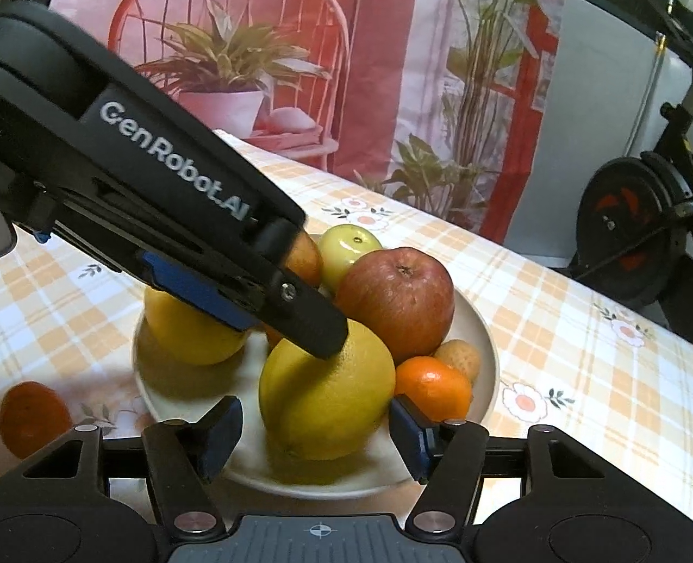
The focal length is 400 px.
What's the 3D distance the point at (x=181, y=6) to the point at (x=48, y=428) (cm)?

Approximately 62.4cm.

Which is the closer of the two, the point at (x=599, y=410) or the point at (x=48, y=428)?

The point at (x=48, y=428).

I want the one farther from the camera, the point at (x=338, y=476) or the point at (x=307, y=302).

The point at (x=338, y=476).

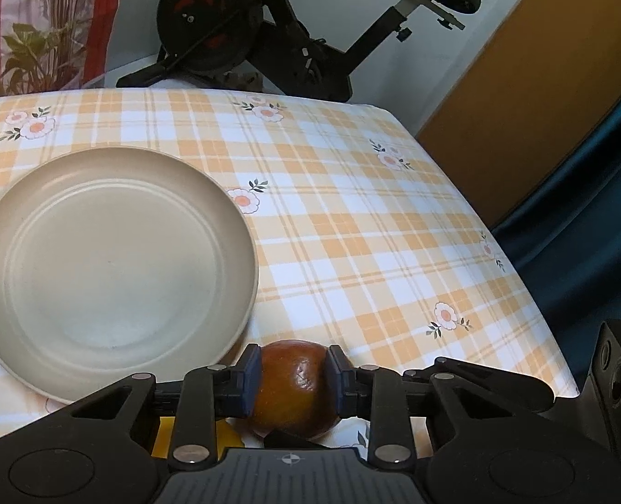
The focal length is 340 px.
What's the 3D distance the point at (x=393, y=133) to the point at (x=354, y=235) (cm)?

Approximately 27.2cm.

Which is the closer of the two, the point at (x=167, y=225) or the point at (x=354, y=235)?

The point at (x=167, y=225).

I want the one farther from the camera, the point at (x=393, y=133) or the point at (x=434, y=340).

The point at (x=393, y=133).

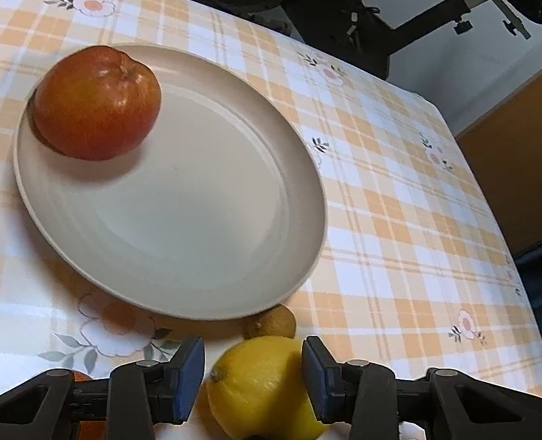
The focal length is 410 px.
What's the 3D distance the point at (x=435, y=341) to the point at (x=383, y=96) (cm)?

Approximately 32.5cm.

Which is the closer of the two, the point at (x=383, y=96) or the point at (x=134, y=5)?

The point at (x=134, y=5).

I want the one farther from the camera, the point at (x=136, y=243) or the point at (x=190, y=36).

The point at (x=190, y=36).

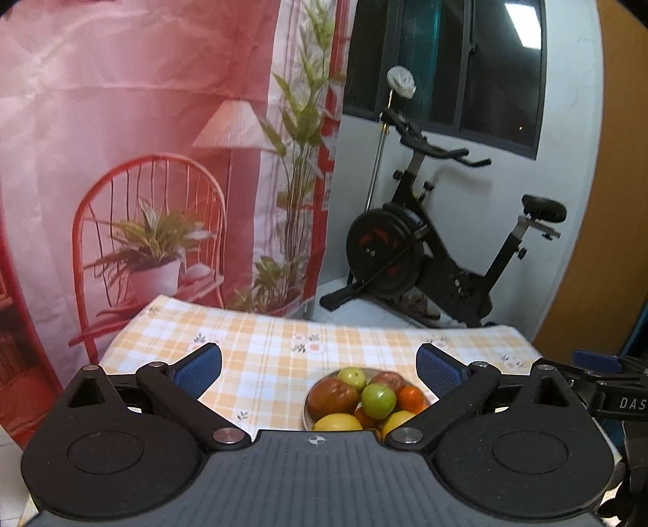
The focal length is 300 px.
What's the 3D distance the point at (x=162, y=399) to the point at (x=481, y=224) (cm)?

Approximately 161.5cm.

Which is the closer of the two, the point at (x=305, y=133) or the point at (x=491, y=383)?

The point at (x=491, y=383).

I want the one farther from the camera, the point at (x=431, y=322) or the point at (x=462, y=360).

The point at (x=431, y=322).

